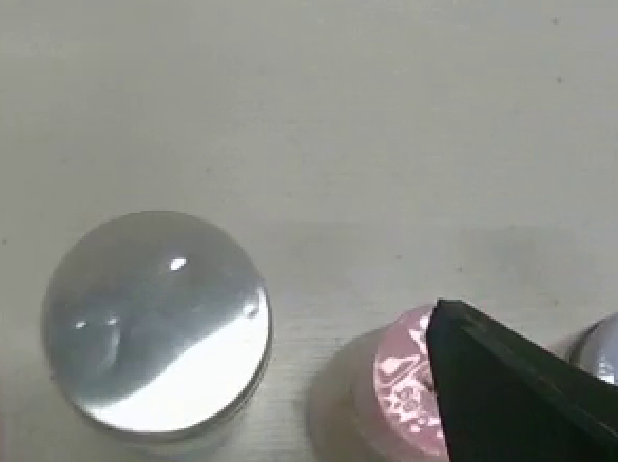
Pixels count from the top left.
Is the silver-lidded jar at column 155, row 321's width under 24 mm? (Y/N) N
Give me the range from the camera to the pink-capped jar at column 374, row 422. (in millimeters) 252
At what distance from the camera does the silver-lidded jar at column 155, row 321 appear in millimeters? 206
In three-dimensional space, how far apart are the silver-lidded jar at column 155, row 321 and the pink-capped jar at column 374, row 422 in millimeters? 86
